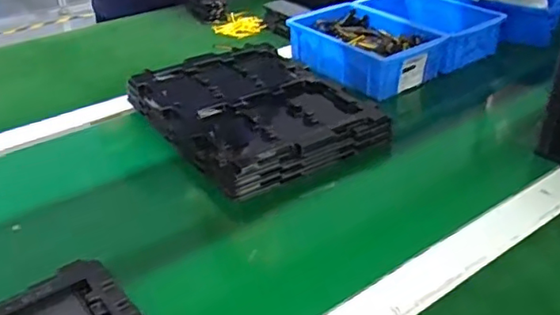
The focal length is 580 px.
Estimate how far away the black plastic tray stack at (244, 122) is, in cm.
71.9
